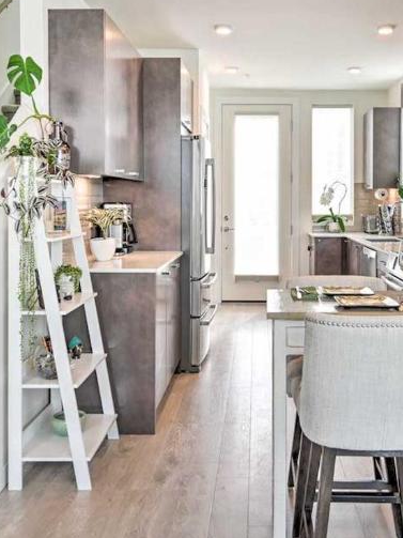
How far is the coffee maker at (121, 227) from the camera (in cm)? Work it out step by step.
Endpoints: (114, 202), (128, 252)
True size ≈ 37.0 cm
Size in pixels = √((128 - 114)² + (252 - 202)²) = 52 px
Focal length ≈ 620 px
Depth = focal length · true size / size in pixels = 620 · 37.0 / 52 = 441.2 cm
